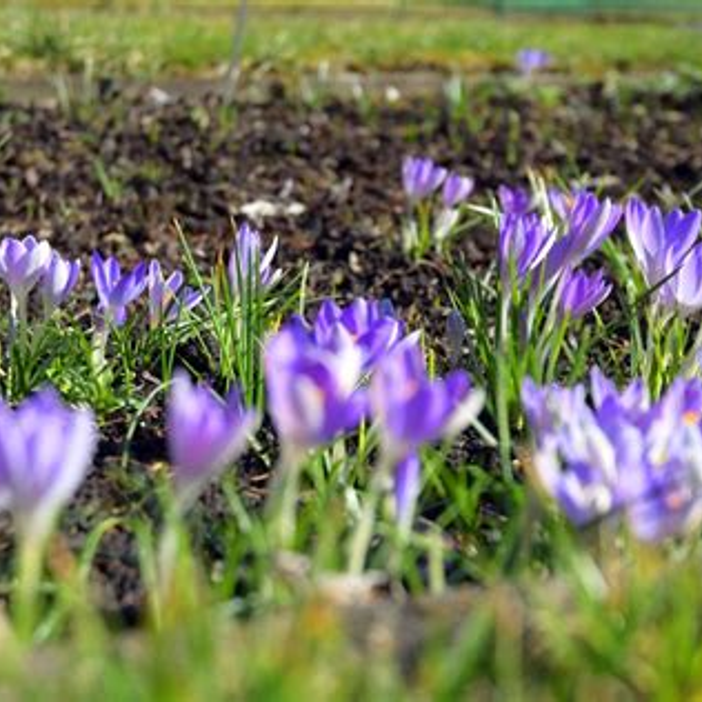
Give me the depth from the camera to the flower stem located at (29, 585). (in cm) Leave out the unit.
85.8
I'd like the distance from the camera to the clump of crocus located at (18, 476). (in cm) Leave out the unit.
86.3
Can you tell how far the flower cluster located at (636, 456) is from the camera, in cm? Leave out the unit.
97.0
